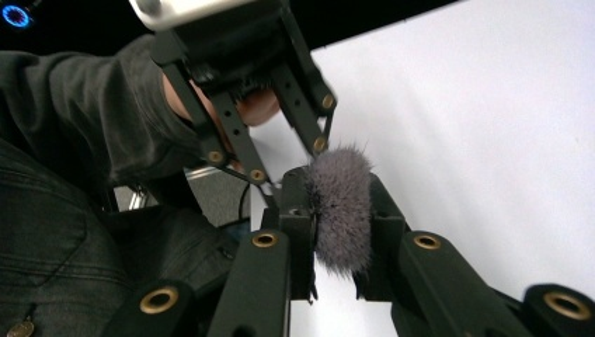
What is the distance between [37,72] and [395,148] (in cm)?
37.4

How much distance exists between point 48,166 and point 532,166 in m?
0.474

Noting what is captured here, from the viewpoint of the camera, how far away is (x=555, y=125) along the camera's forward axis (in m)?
0.274

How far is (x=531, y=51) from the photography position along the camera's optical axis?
34.1cm

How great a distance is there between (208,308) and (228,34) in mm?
125

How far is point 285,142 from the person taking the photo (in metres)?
0.370

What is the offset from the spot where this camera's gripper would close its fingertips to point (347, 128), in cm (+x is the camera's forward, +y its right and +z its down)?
(24.2, 4.9, -5.3)

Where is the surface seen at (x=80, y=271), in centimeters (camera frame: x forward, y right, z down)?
(30.2, -21.6, 10.3)

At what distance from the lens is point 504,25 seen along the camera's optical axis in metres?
0.383

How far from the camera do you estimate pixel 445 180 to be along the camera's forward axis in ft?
0.896

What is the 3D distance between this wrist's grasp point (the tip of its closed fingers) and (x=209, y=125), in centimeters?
7.6

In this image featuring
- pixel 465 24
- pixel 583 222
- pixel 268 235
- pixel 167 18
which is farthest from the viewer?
pixel 465 24

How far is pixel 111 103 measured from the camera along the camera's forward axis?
27.7 centimetres

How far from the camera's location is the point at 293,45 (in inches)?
6.19

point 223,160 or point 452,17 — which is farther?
point 452,17

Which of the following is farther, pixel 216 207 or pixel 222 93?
pixel 216 207

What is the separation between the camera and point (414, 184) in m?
0.280

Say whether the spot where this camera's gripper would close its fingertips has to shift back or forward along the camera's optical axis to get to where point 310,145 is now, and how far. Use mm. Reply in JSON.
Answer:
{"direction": "forward", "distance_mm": 49}

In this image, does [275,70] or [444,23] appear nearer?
[275,70]

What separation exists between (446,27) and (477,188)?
271mm

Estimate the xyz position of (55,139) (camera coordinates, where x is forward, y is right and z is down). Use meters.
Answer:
(0.323, -0.258, -0.031)

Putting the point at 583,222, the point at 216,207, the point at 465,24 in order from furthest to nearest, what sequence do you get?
the point at 216,207 → the point at 465,24 → the point at 583,222

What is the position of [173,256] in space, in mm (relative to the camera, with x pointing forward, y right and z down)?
(371, -151, 107)

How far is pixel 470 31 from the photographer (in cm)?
39.6

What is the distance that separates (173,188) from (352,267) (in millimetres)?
490

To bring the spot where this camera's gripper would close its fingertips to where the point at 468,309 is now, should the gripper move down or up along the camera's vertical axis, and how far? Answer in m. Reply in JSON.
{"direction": "down", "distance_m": 0.017}

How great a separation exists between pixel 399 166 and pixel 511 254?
0.116 m
